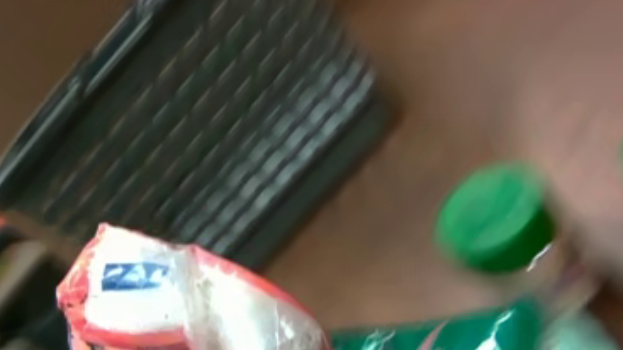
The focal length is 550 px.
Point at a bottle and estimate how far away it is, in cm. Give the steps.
Location: (496, 230)
Opposite edges: (459, 185), (592, 296)
Apparent size = sqrt((592 - 459)^2 + (296 - 185)^2) = 173 px
Real size ≈ 9.9 cm
Depth = focal length * real size / apparent size = 550 * 9.9 / 173 = 31.5 cm
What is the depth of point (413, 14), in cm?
74.5
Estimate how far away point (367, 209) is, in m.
0.547
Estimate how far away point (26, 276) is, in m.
1.824
